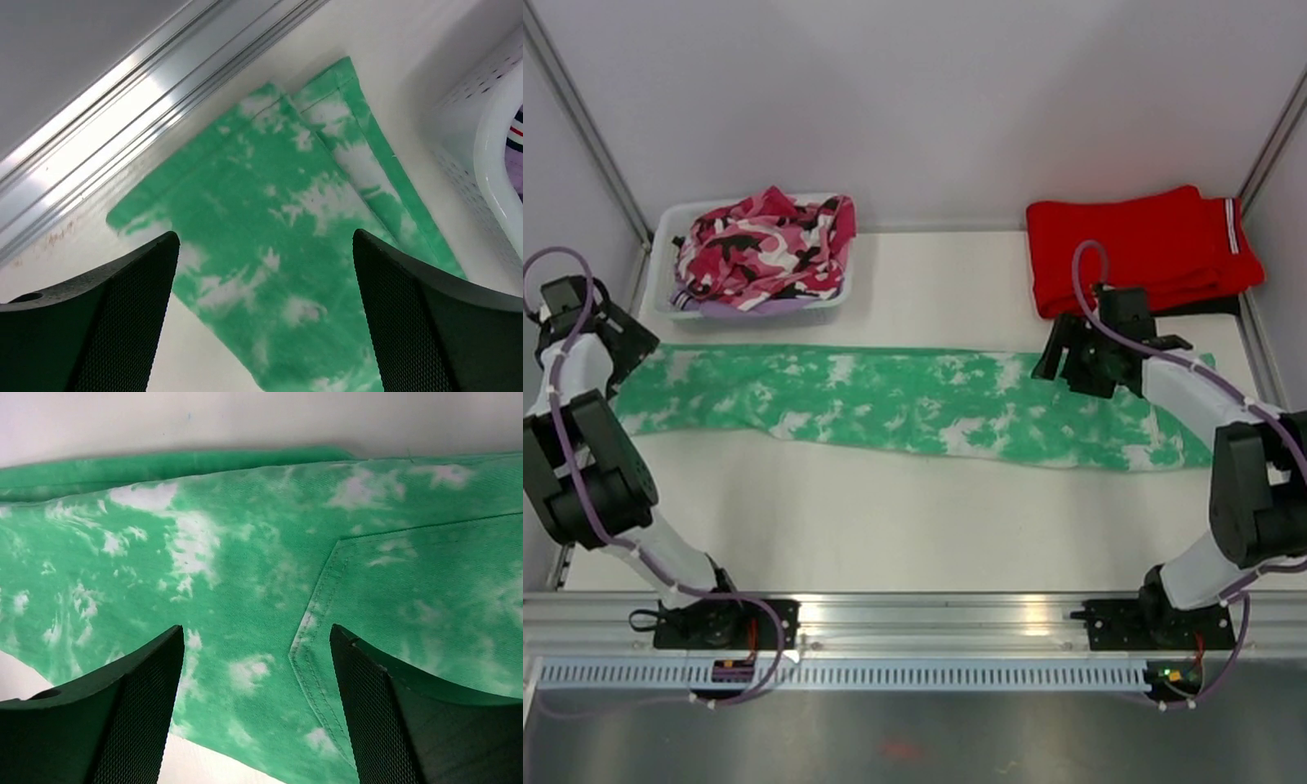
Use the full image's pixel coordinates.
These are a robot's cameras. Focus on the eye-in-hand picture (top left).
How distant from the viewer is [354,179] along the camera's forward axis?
23.2 cm

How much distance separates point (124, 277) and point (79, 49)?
6.15 inches

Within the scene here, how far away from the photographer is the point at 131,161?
0.687ft

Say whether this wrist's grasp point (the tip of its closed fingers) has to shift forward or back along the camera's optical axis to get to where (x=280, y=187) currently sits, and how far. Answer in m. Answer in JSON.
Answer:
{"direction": "forward", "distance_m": 0.061}

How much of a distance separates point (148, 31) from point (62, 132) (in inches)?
3.25

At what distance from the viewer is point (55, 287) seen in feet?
0.280

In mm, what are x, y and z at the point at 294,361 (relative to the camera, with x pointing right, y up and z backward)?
(21, -118, -230)

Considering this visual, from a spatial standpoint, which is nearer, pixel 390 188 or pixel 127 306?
pixel 127 306

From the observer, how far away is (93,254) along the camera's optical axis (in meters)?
0.219

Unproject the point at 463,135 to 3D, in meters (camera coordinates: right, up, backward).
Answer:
(0.107, 0.034, -0.171)

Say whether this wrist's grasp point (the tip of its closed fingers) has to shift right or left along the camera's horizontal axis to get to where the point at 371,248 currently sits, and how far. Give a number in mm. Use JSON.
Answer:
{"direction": "right", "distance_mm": 42}

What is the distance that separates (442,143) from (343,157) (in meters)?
0.064

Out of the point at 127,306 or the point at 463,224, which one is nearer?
the point at 127,306

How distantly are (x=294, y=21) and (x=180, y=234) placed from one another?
157 millimetres

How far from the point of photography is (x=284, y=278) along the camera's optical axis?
22.5 centimetres

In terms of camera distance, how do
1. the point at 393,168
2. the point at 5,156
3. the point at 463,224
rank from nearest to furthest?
the point at 5,156, the point at 393,168, the point at 463,224

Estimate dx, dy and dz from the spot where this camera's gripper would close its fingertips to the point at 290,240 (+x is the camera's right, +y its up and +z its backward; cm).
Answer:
(1.8, -1.1, -7.0)

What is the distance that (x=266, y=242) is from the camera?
0.711 feet

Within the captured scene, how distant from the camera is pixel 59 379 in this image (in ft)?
0.227

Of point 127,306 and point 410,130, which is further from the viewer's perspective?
point 410,130

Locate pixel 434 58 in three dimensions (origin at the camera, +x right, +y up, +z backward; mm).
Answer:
(121, 100, -227)

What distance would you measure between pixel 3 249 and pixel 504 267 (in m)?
0.402

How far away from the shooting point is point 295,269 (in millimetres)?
225

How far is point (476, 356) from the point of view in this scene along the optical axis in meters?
0.062

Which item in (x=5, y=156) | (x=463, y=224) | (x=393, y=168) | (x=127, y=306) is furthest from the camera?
(x=463, y=224)

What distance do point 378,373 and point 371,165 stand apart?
0.523 ft

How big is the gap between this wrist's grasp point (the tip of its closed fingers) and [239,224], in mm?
64
